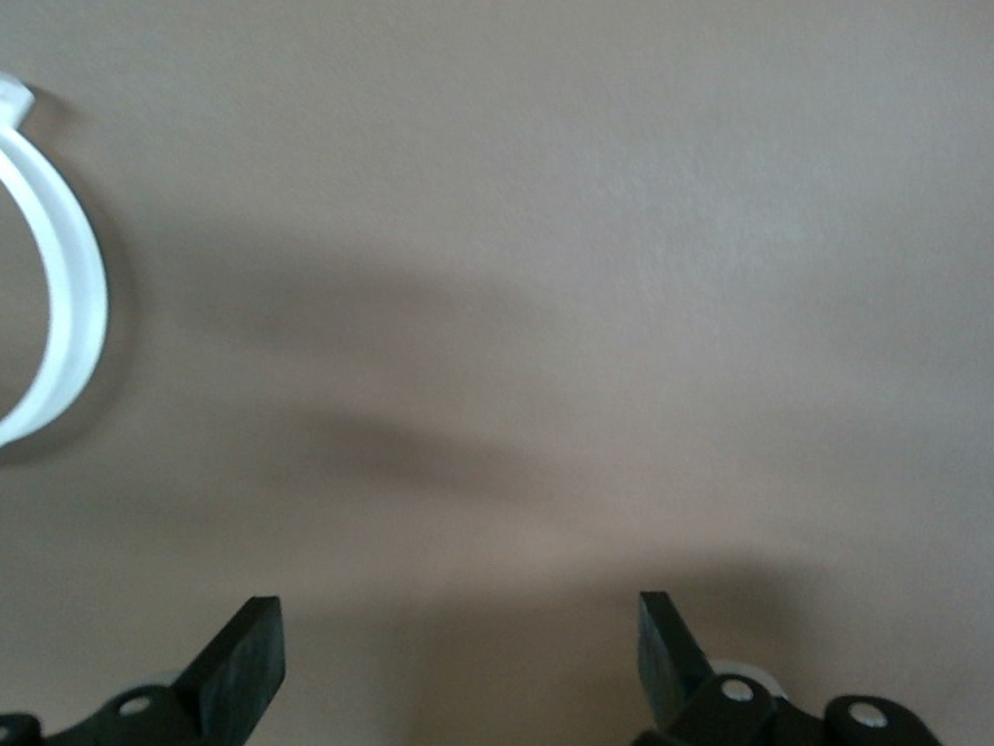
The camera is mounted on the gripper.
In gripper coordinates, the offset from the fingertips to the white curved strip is 170 millimeters left, 122 millimeters up and 86 millimeters forward.
